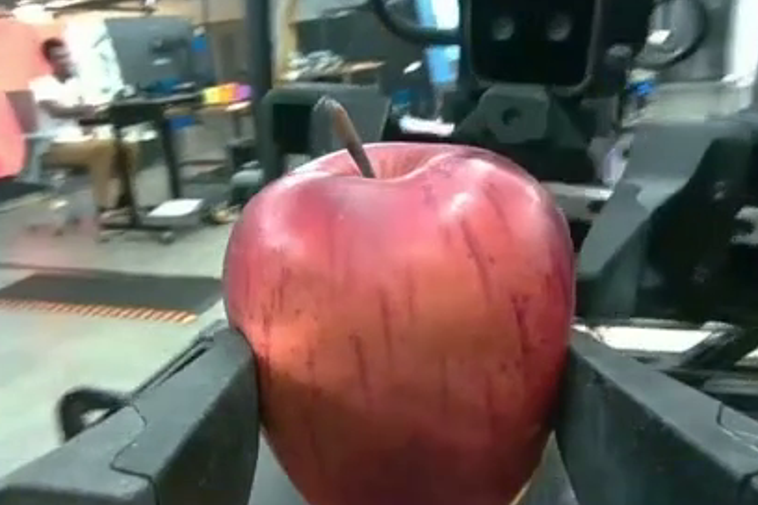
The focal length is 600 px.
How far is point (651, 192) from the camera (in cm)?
15.2
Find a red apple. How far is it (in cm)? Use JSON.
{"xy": [398, 271], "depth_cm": 8.6}
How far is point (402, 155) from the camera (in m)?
0.114
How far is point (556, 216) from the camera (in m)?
0.098
